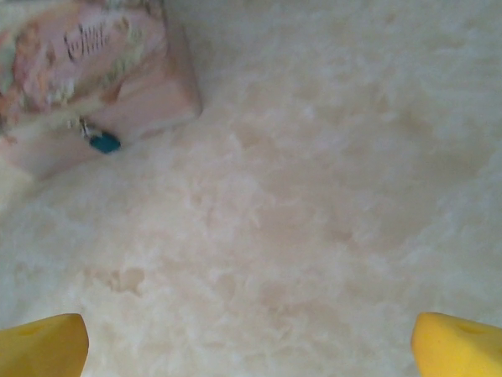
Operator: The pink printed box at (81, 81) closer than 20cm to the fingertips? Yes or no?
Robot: No.
